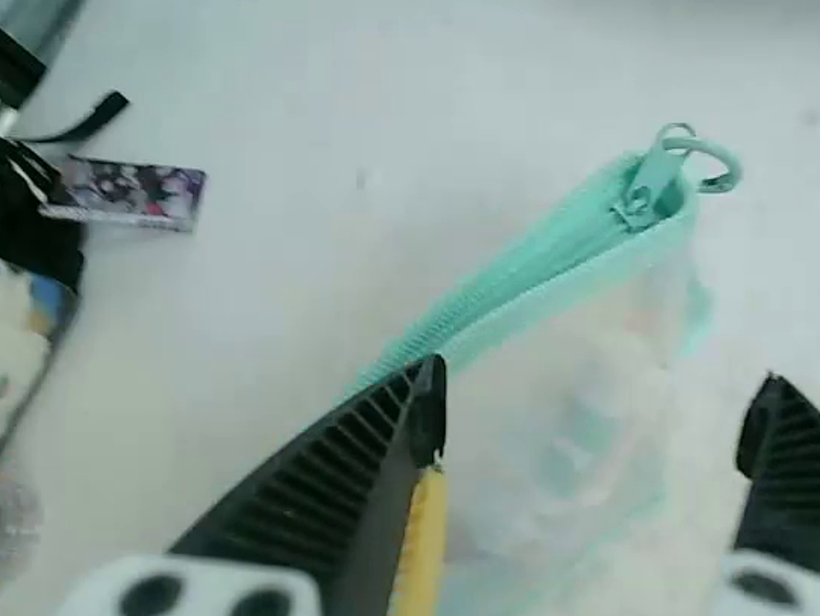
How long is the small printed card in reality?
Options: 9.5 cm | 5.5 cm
9.5 cm
